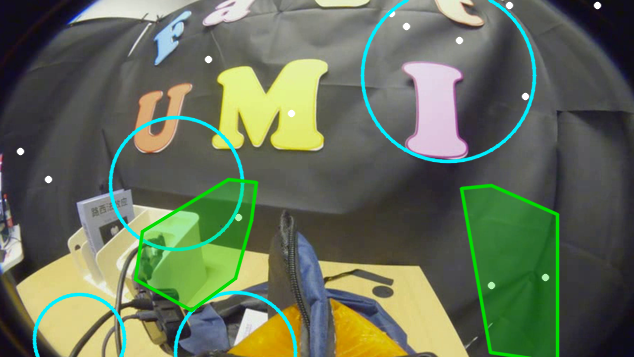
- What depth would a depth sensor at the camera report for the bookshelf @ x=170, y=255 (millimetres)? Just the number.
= 343
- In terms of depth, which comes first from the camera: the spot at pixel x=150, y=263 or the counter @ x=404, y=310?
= spot at pixel x=150, y=263
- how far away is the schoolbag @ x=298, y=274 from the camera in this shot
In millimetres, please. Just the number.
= 129
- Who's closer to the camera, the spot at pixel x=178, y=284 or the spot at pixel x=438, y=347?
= spot at pixel x=438, y=347
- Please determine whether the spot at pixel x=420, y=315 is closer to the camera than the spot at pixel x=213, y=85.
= Yes
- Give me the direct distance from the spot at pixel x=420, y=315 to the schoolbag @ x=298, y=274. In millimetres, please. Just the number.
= 454
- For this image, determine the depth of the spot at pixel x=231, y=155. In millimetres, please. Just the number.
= 683
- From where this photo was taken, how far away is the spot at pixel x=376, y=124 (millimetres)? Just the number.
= 571
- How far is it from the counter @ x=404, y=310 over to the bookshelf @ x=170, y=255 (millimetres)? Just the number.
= 518
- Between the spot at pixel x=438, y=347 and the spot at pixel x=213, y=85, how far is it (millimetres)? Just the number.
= 1019
